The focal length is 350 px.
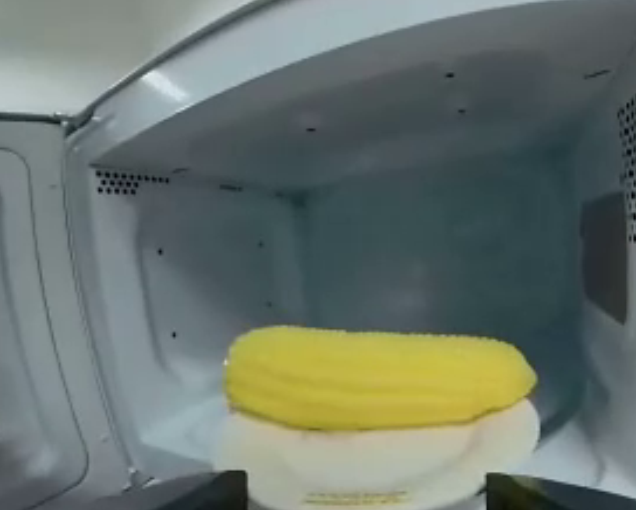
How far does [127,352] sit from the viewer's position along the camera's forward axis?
0.20 metres

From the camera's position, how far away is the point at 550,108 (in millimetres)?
176

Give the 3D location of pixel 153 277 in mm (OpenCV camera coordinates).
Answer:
(-112, 13, 233)

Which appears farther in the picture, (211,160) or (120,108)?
(211,160)

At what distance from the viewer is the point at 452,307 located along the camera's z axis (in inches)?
13.93

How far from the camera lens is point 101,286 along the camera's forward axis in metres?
0.20

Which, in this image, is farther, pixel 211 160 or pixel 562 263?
pixel 562 263

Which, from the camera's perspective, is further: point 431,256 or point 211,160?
point 431,256

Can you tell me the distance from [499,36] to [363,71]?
0.177 ft

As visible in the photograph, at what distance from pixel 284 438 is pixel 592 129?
253 mm

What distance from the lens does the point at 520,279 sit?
318 millimetres

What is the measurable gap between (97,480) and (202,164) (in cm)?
21.4

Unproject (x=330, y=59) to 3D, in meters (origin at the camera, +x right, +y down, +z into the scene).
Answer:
(0.004, -0.075, 0.128)

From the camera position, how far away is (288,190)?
14.95 inches

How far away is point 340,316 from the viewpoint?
0.41 m

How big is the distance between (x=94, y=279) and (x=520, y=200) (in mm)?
354

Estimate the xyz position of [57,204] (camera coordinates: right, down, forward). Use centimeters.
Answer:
(-15.1, -3.2, 18.6)

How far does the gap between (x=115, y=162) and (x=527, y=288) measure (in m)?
0.36

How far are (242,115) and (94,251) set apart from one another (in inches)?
4.59

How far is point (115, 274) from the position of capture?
0.21 meters

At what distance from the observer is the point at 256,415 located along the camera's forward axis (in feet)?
0.52

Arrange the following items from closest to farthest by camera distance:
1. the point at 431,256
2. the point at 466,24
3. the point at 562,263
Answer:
1. the point at 466,24
2. the point at 562,263
3. the point at 431,256

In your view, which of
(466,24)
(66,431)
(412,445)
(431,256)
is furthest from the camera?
(431,256)
